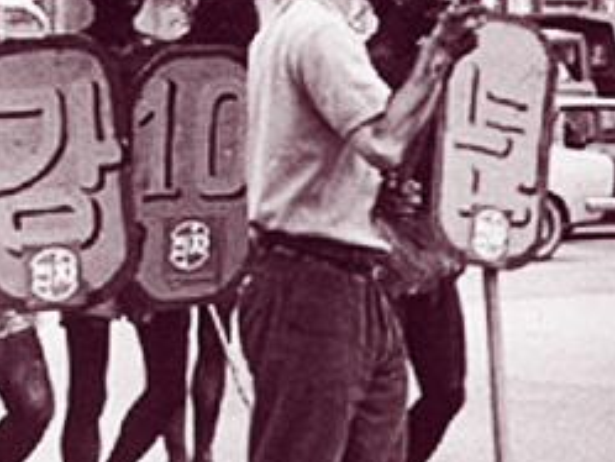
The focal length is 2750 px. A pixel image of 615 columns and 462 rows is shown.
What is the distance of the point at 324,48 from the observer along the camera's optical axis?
5377 mm

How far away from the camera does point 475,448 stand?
408 inches

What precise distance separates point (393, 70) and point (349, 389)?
1991 millimetres

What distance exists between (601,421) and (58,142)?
454 cm

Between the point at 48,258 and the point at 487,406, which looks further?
the point at 487,406

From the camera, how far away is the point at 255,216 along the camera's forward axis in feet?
18.5

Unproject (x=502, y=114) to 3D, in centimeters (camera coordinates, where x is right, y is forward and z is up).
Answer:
(58, 823, 35)

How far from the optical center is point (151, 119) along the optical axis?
24.6ft

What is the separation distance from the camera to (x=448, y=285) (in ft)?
24.6

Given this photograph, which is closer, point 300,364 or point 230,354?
point 300,364

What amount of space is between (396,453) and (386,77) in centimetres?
190

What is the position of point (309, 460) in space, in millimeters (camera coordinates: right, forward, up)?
(5, 5542, -462)

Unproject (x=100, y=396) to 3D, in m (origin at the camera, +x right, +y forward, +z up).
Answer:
(-0.58, 7.64, -0.46)

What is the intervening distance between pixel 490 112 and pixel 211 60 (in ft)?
3.45

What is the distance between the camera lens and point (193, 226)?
24.9ft

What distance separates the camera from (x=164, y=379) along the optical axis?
7780 millimetres

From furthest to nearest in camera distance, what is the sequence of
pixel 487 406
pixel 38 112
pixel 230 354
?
1. pixel 487 406
2. pixel 230 354
3. pixel 38 112

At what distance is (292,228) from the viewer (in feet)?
18.2

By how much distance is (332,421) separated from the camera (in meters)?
5.54

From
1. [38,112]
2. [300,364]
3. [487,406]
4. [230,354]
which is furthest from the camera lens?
[487,406]

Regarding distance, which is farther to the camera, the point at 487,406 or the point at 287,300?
the point at 487,406

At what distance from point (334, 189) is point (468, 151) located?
2.64 metres

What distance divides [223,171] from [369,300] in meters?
2.10
